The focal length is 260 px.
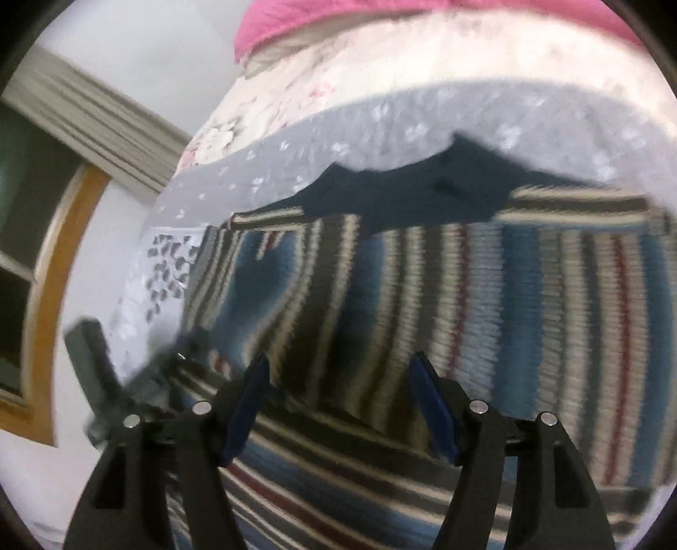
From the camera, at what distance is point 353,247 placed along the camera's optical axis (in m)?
0.192

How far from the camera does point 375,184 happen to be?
0.205 meters

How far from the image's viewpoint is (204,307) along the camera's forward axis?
0.913 ft

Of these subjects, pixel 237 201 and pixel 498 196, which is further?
pixel 237 201

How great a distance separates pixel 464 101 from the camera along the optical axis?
0.569ft

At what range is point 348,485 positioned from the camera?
0.453ft

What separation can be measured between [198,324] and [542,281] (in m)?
0.326

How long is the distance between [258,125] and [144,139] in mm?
928

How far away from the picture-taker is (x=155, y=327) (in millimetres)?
337

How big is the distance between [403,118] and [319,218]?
134mm

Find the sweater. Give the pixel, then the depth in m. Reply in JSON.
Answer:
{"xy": [466, 305], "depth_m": 0.138}

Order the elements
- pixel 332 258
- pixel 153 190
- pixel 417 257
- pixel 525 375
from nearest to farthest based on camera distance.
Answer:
pixel 525 375
pixel 417 257
pixel 332 258
pixel 153 190

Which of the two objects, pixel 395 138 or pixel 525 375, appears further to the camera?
pixel 395 138

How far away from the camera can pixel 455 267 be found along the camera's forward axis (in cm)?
14.7

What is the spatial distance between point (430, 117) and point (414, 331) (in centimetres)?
19.5

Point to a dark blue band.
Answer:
(406, 199)

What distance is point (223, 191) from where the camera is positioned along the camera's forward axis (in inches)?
14.74

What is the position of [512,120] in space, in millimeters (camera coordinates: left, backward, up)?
(-144, -145, 139)

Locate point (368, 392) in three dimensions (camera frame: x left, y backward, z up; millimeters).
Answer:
(-19, -154, -66)
